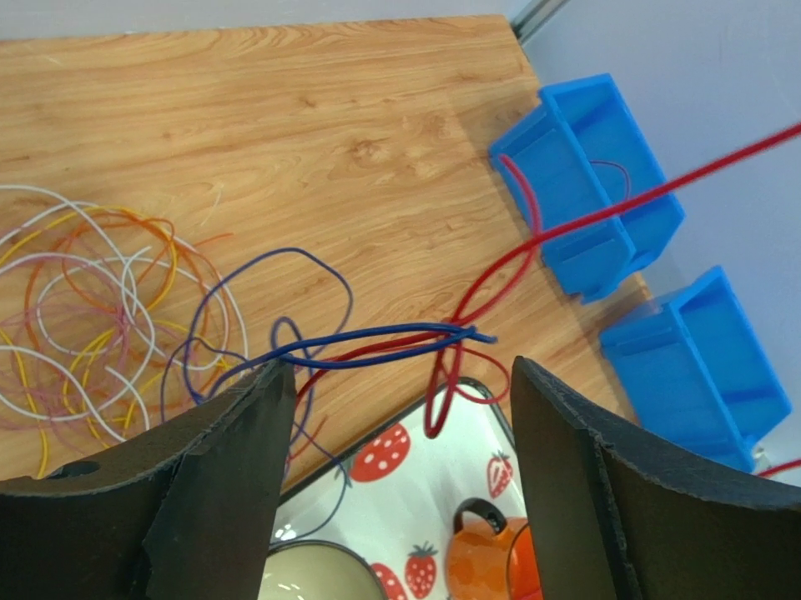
On which side of the orange mug, left or right as the camera sees it, should a brace go so it doesn't tip when the gripper pulls it sideways? Answer: left
Looking through the wrist camera, on which side of the gripper would you find the orange mug: right or left? Answer: right
